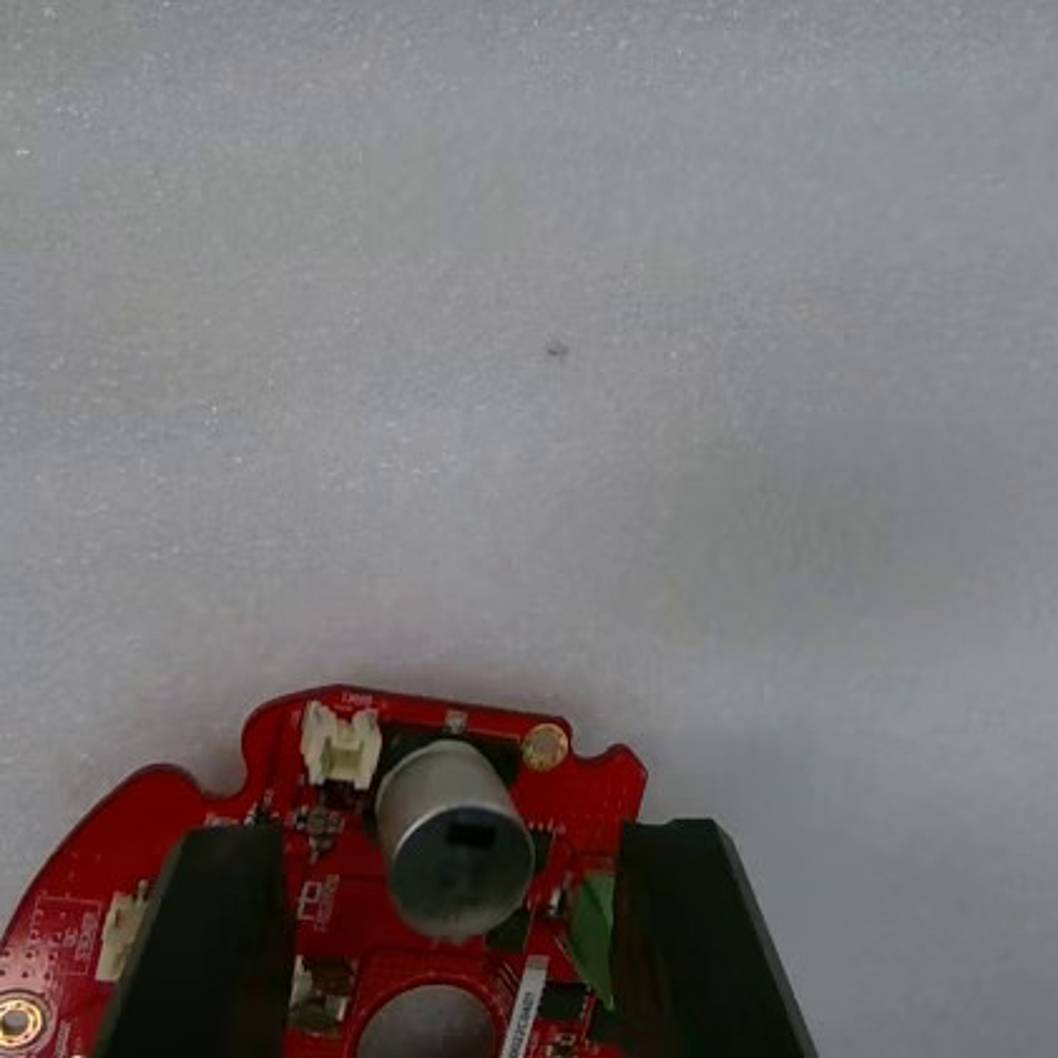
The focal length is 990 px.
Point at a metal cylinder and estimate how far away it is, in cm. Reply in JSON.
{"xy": [451, 845], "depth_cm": 10.8}
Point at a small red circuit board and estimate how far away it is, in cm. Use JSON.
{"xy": [332, 868], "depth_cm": 12.1}
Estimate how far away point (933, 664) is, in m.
0.138
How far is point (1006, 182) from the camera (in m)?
0.138
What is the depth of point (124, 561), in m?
0.130
